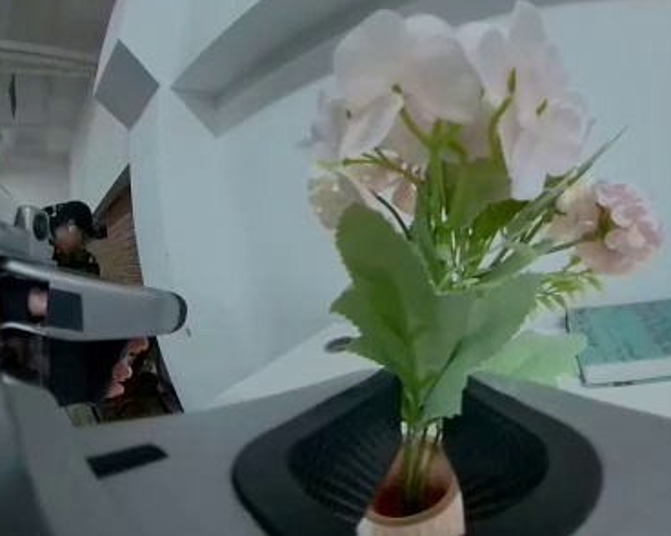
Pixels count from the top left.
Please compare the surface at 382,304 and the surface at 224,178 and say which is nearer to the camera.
the surface at 382,304

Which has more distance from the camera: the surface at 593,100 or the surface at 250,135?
the surface at 250,135

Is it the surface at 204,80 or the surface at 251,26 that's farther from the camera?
the surface at 204,80

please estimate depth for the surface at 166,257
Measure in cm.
80.4 cm

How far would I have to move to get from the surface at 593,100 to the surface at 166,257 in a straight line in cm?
107.0 cm

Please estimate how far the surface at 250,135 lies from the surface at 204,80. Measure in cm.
25.5 cm

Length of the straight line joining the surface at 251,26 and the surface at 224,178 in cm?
46.6 cm

